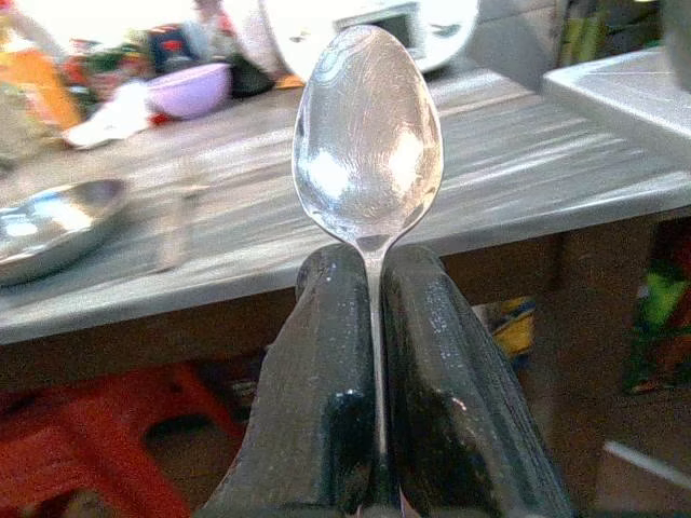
Estimate the distance from the camera to the spot at pixel (506, 189). Answer in cm. Number only.
31.0
When you look at this picture and think about how far things are from the camera, which would you say is nearer, the spot at pixel (37, 329) or the spot at pixel (650, 377)?
spot at pixel (37, 329)
Which is the closer of the two, the spot at pixel (18, 214) or the spot at pixel (107, 272)?
spot at pixel (107, 272)
Find the depth of the spot at pixel (555, 308). Answer in cm. Number only.
35.5
What's the length of the vector from the spot at pixel (555, 308) to the spot at pixel (506, 189)? Answer in cm. Number only.
11.5
How far away does the spot at pixel (197, 266) sit from the point where this was shot? Answer in cm. Number only.
31.5
